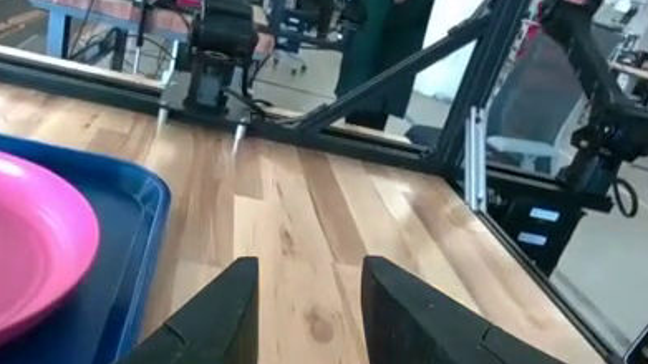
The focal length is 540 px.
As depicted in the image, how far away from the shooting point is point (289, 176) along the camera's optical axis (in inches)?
25.85

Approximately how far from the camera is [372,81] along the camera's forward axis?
2.497 ft

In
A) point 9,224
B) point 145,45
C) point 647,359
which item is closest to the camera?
point 9,224

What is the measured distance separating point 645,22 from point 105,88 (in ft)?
16.47

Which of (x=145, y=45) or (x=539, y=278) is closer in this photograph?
(x=539, y=278)

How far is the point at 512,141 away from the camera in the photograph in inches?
81.40

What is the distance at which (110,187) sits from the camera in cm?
48.9

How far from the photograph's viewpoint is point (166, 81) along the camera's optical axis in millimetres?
851

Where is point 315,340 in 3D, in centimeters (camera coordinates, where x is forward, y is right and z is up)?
(37.9, -0.7, -11.2)

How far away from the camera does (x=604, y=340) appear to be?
0.50 m

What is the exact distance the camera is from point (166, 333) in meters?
0.07

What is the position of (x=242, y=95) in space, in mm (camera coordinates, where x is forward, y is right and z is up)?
(776, -120, 127)

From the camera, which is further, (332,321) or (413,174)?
(413,174)

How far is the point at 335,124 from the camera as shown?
855 millimetres

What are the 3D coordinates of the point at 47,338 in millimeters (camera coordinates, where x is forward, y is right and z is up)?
(298, -163, -92)

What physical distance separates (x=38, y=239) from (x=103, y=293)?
6.3 cm

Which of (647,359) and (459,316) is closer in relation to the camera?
(459,316)

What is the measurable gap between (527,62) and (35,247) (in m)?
2.52

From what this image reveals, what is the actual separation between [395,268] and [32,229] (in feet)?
1.14

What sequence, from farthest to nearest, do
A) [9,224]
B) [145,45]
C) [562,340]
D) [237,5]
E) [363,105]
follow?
[145,45] > [363,105] > [237,5] > [562,340] > [9,224]

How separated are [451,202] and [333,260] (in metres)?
0.29

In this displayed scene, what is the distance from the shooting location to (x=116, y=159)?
492 millimetres

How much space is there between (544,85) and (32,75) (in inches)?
84.83
